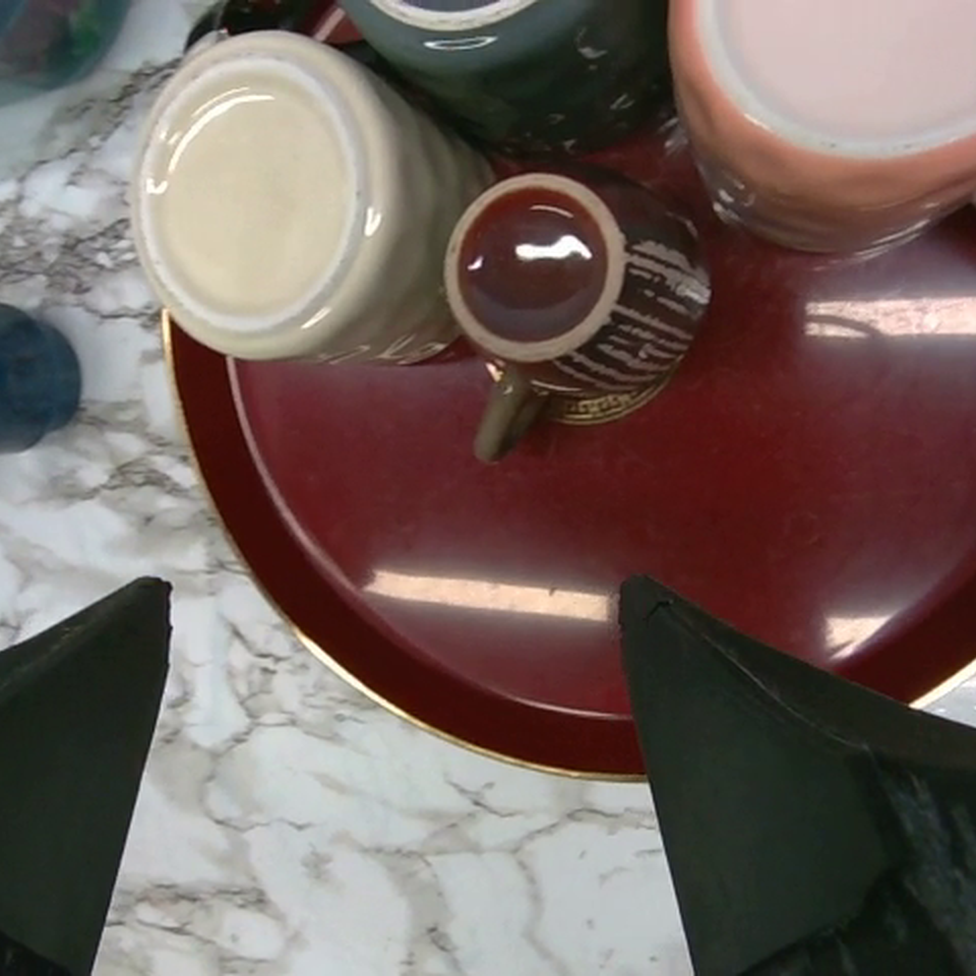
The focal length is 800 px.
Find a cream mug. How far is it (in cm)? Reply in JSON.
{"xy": [299, 198], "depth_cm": 20.0}
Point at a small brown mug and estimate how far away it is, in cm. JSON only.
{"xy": [574, 273], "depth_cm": 17.6}
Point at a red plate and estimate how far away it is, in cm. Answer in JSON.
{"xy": [846, 472], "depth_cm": 24.0}
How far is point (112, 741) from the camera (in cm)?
12.0
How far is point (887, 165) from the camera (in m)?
0.149
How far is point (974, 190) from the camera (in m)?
0.162
